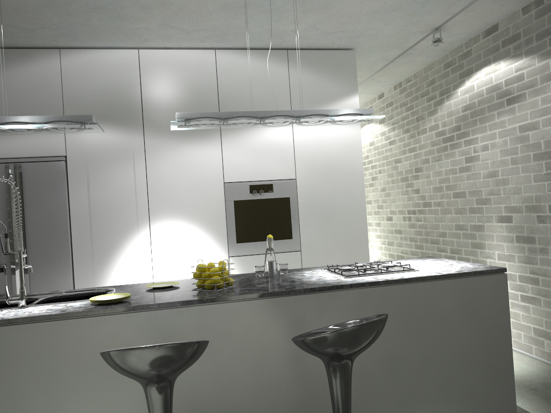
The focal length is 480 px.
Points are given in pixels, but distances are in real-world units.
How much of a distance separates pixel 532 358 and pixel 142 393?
338 centimetres

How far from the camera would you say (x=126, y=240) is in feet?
14.1

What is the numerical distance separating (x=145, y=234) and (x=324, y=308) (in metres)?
2.22

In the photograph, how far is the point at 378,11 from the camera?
390 cm

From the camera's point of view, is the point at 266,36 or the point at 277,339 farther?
the point at 266,36

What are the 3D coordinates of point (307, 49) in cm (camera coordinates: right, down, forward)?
(32, -156, 472)

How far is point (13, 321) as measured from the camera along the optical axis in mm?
2356

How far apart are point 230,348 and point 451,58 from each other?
402cm

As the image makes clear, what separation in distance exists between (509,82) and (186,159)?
298cm

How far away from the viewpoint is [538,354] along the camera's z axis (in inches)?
161

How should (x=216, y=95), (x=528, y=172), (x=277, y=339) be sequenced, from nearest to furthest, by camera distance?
1. (x=277, y=339)
2. (x=528, y=172)
3. (x=216, y=95)

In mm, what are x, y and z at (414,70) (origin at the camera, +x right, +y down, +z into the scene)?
(1669, -1637, 5725)

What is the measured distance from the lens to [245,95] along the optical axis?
14.9 ft

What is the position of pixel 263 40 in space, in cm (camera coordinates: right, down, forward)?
(-11, -153, 439)

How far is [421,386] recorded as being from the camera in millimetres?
2791

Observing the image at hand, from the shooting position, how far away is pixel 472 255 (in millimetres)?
4920

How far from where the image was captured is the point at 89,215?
4.24m

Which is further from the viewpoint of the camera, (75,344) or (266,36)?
(266,36)

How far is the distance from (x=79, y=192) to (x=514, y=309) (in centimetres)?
405

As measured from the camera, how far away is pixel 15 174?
4.08 metres

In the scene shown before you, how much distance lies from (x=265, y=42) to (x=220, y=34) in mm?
467

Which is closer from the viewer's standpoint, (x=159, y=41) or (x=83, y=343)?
(x=83, y=343)

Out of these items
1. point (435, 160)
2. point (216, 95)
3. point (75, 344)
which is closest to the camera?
point (75, 344)
